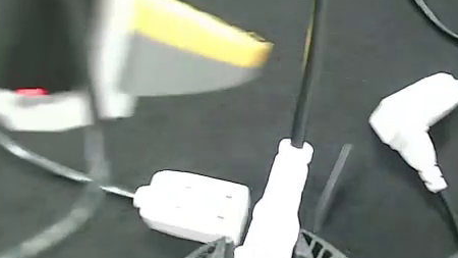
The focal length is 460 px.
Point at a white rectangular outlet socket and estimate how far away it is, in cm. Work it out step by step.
Position in the image: (191, 204)
Opposite edges: (185, 237), (197, 174)
Apparent size = sqrt((197 - 185)^2 + (237 - 174)^2) = 64 px
Real size: about 3.3 cm
Distance from the camera = focal length * real size / apparent size = 460 * 3.3 / 64 = 23.7 cm
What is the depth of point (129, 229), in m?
0.246
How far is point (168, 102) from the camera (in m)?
0.285
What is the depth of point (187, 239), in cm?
24.7
